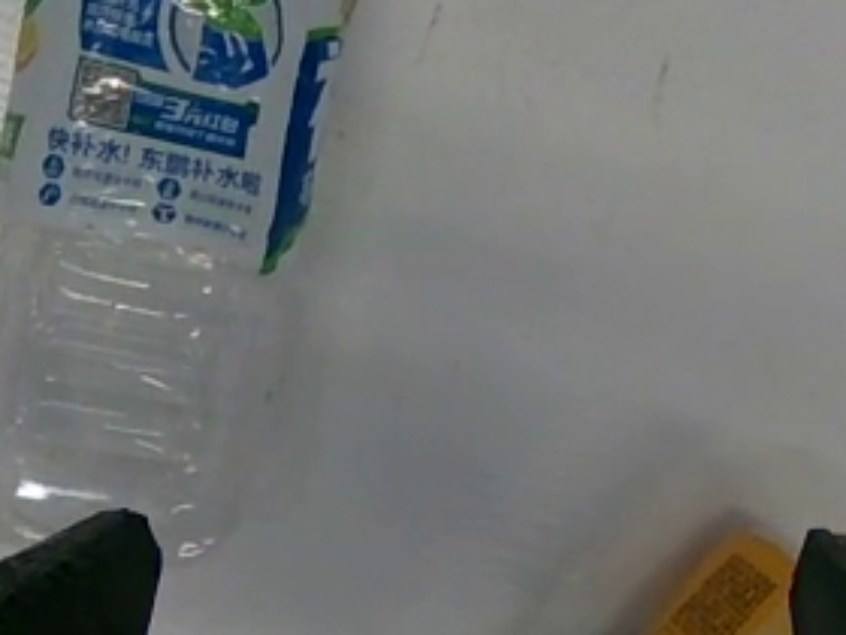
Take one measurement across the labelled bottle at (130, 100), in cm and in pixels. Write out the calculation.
Real size ≈ 6.0 cm
Opposite edges: (15, 79), (318, 135)
Size in pixels = √((318 - 15)² + (135 - 79)²) = 308 px
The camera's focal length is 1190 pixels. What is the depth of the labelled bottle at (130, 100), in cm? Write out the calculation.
Distance = focal length · real size / size in pixels = 1190 · 6.0 / 308 = 23.2 cm
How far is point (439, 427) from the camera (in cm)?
32.3
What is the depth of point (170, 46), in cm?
23.0
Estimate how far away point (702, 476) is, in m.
0.35
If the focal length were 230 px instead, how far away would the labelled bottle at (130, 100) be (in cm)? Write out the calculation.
Distance = focal length · real size / size in pixels = 230 · 6.0 / 308 = 4.5 cm
